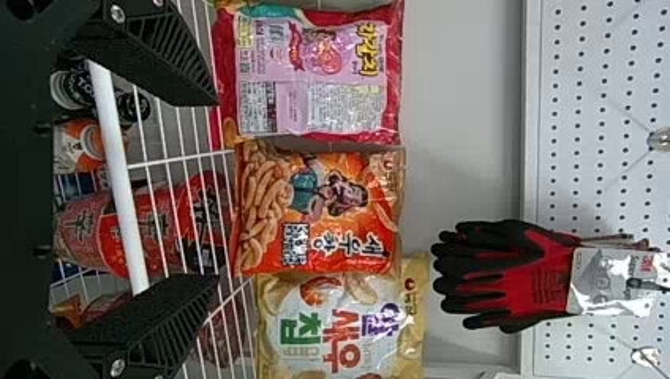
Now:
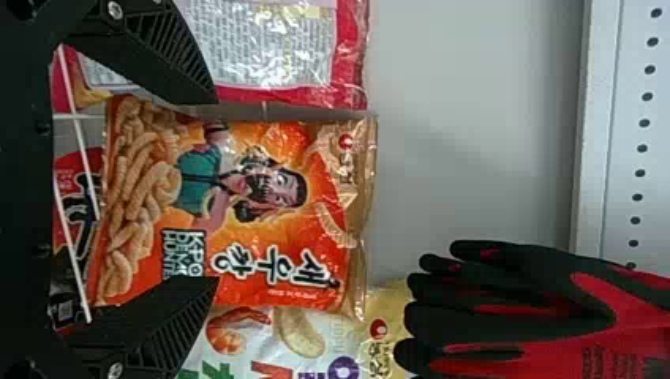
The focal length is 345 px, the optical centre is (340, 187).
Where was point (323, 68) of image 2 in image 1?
[377, 120]
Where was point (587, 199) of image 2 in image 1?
[528, 195]
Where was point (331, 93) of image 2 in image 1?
[380, 135]
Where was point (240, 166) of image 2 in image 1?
[328, 181]
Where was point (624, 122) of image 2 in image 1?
[544, 154]
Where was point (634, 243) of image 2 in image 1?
[552, 219]
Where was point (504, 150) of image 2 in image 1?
[481, 169]
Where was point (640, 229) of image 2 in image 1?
[555, 211]
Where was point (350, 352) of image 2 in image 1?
[393, 300]
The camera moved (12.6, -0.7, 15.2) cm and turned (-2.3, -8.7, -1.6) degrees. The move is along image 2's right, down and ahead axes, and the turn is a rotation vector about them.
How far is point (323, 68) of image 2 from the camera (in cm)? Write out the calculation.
In image 1: (377, 120)
Lens distortion: small
Without the rotation = (377, 120) rotated by (2.3, 8.7, 1.6) degrees = (434, 105)
Disparity in x = 434 - 323 = 111 px
Pixels from centre = 434 - 340 = 94 px
Depth = (focal length · move right - pixels from centre · move ahead) / disparity = (345 · 12.6 - 94 · 15.2) / 111 = (4347 - 1428.8) / 111 = 2918.2 / 111 = 26.3 cm
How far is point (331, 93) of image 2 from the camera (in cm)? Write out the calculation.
In image 1: (380, 135)
Lens distortion: small
Without the rotation = (380, 135) rotated by (2.3, 8.7, 1.6) degrees = (437, 121)
Disparity in x = 437 - 331 = 106 px
Pixels from centre = 437 - 340 = 97 px
Depth = (focal length · move right - pixels from centre · move ahead) / disparity = (345 · 12.6 - 97 · 15.2) / 106 = (4347 - 1474.4) / 106 = 2872.6 / 106 = 27.1 cm
